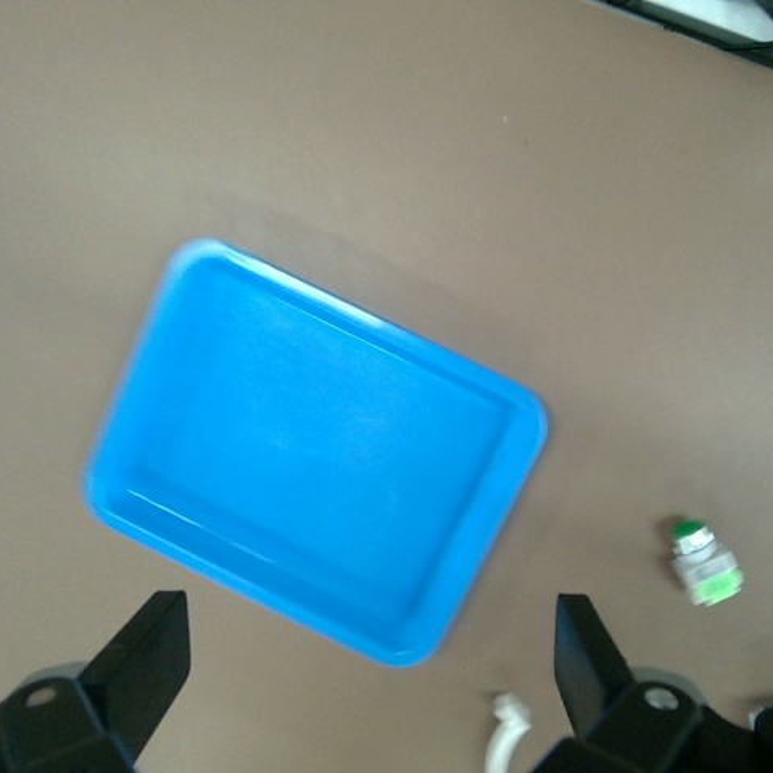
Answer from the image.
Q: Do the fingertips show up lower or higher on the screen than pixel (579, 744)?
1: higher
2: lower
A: 1
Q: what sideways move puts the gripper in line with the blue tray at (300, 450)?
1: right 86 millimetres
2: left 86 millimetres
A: 2
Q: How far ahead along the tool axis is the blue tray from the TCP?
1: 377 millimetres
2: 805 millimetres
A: 1
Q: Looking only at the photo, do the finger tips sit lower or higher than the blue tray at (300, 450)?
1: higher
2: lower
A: 2
